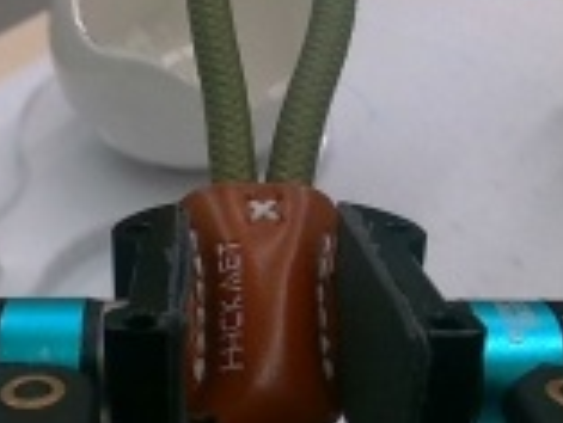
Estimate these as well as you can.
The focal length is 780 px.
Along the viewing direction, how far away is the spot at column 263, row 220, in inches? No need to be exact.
4 in
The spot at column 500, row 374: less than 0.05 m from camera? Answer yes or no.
no
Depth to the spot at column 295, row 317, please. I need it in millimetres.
100 mm
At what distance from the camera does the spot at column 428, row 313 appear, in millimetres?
81 mm
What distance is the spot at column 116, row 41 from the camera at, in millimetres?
387 mm
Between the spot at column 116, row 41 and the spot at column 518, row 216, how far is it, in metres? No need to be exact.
0.21 m
